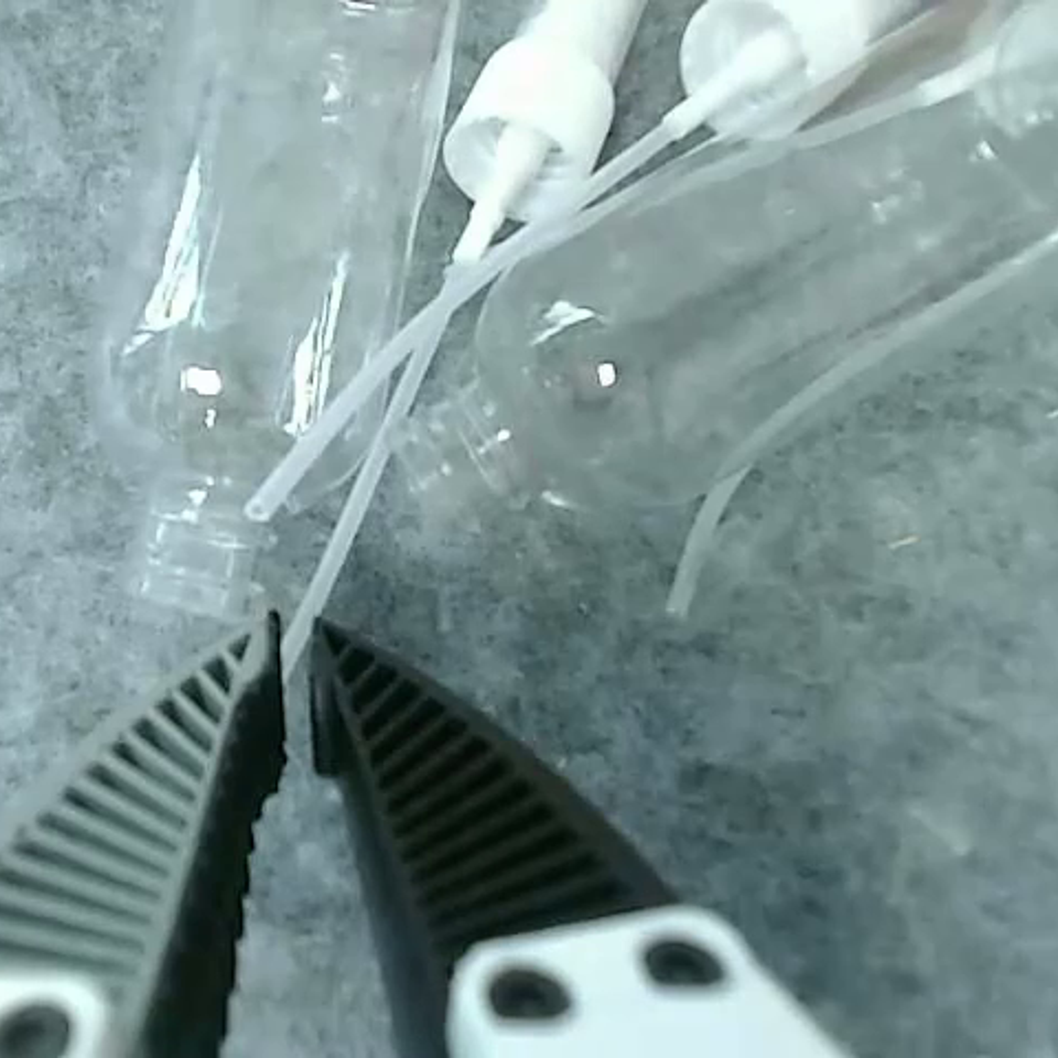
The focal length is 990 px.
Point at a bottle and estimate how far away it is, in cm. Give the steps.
Position in the image: (283, 177)
Edges: (118, 257), (394, 322)
Apparent size = √((394 - 118)² + (322 - 257)²) = 284 px
Physical size ≈ 5.1 cm
Depth = focal length · physical size / apparent size = 990 · 5.1 / 284 = 17.8 cm
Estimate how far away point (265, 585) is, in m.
0.160
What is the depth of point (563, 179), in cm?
16.1
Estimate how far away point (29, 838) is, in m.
0.094
